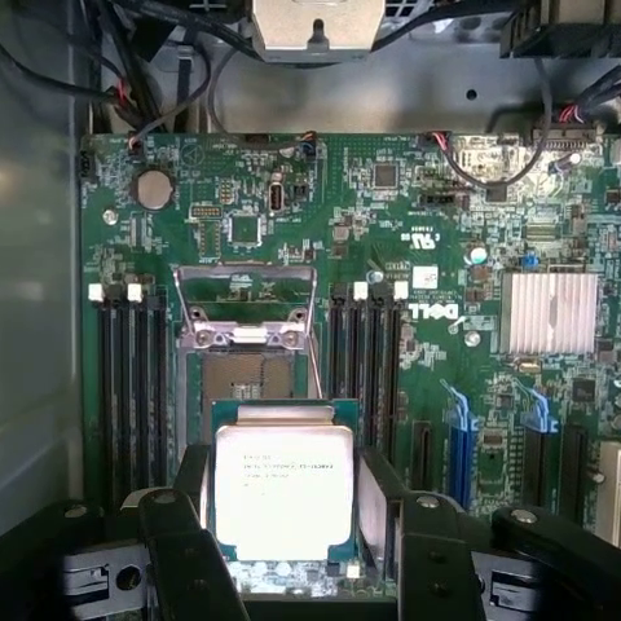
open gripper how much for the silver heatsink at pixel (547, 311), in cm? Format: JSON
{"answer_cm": 5}
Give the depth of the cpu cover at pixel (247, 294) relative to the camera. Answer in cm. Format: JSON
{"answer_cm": 27}
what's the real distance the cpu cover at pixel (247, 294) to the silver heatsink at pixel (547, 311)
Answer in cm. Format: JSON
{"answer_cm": 15}
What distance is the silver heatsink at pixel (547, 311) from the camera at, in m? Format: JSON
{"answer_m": 0.26}
